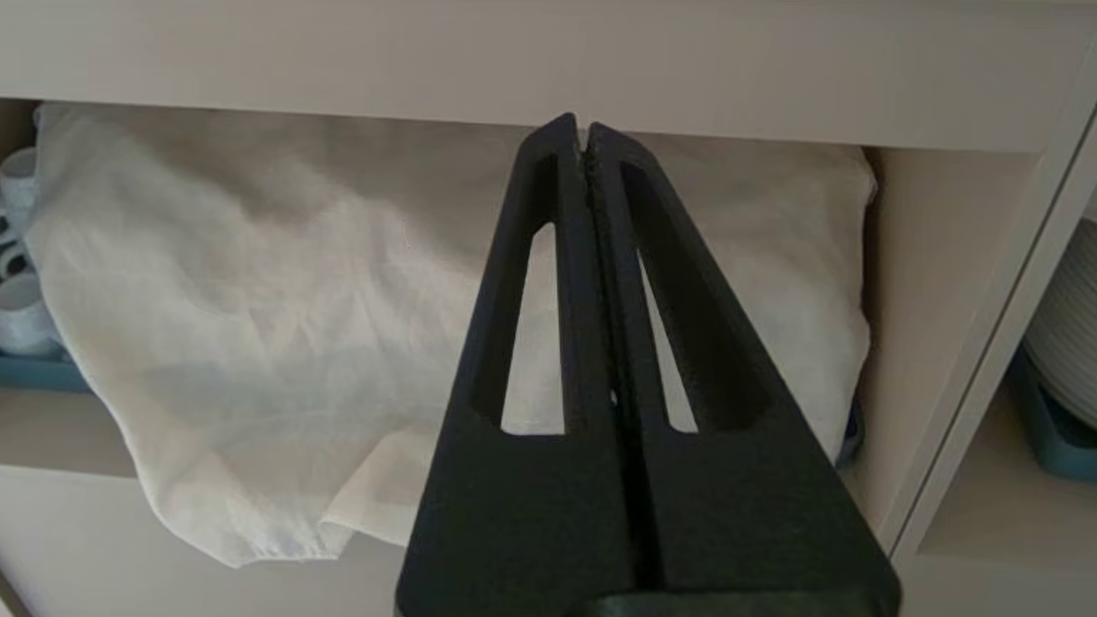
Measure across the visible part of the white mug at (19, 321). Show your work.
Physical size ~ 7.7 cm
Edges: (4, 281), (33, 357)
Size in pixels = sqrt((33 - 4)**2 + (357 - 281)**2) = 81 px
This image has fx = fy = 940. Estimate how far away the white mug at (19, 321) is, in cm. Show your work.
Depth = focal length * physical size / size in pixels = 940 * 7.7 / 81 = 89.4 cm
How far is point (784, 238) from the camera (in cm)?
75.1
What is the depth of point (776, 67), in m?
0.482
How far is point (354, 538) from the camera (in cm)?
82.2
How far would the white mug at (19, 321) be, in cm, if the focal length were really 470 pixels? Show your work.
Depth = focal length * physical size / size in pixels = 470 * 7.7 / 81 = 44.7 cm
